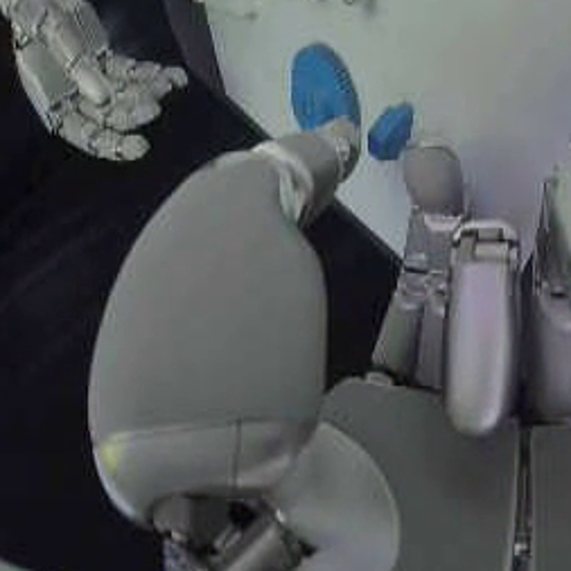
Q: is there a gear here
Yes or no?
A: yes
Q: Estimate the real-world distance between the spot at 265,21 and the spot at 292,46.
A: 0.039 m
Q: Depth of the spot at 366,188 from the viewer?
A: 0.220 m
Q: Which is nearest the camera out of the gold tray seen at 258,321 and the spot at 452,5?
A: There isn't a gold tray in this view.
